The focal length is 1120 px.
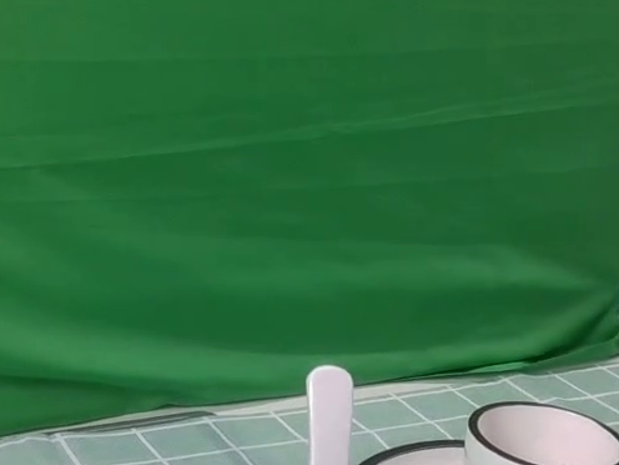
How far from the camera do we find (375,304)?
752 millimetres

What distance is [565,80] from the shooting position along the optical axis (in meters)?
0.765

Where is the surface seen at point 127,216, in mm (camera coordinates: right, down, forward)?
(-104, -9, 648)

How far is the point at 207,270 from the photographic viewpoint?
2.247ft

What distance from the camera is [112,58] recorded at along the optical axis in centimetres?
61.2

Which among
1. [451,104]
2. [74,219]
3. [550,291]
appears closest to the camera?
[74,219]

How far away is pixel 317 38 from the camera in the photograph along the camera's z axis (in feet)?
2.183

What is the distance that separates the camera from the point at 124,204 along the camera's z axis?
2.109 feet

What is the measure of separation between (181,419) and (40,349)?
10.4 centimetres

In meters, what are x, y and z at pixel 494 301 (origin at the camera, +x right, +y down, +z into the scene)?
(0.131, 0.049, 0.798)

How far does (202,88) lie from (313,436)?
298 millimetres

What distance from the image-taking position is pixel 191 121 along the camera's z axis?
2.121 ft

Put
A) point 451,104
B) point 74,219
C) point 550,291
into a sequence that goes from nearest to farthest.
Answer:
point 74,219 → point 451,104 → point 550,291

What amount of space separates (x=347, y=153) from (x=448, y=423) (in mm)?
189

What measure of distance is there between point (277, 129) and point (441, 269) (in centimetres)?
16.7

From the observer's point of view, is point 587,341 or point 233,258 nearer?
point 233,258

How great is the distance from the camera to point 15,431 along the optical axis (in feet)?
2.152

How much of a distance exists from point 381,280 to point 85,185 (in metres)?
0.218

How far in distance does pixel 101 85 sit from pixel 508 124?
0.924 ft

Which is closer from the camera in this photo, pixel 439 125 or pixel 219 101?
pixel 219 101

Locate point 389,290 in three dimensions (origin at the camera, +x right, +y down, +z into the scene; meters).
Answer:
(0.054, 0.039, 0.755)

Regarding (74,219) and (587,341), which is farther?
(587,341)

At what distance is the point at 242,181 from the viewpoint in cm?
67.5
